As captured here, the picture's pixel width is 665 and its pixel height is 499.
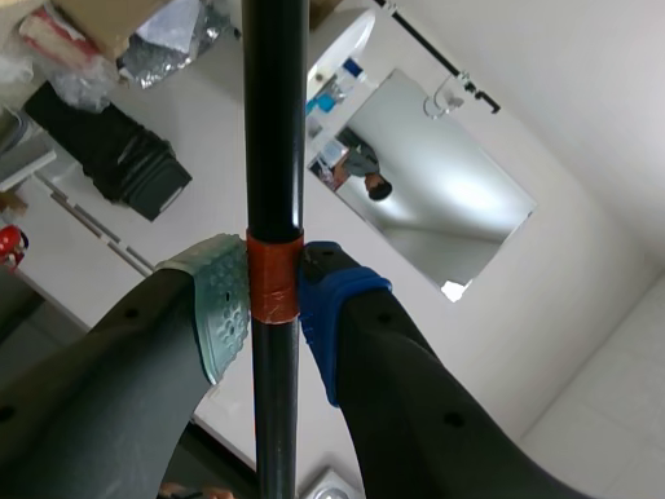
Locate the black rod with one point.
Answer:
(281,89)

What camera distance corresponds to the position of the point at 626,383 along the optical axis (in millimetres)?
2155

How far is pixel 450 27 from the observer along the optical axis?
2075mm

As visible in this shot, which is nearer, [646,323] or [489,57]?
[489,57]

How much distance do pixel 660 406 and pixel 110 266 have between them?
7.540 ft

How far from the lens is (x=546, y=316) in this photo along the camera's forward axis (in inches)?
94.87

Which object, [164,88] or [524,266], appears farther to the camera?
[524,266]

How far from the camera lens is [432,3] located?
6.623 feet

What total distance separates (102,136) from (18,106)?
0.320 m

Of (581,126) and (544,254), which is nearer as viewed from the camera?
(581,126)

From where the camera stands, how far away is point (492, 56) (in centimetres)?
202.9

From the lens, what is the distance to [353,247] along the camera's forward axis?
2279 millimetres

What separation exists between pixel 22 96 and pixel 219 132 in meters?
0.736

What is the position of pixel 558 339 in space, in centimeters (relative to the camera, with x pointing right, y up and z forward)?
(107.2, -42.8, 242.7)

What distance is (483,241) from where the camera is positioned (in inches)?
92.44

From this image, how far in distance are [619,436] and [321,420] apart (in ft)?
3.980

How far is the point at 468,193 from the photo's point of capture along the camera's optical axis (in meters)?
2.321

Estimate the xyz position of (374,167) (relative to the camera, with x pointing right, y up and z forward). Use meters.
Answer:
(0.186, 0.366, 2.262)
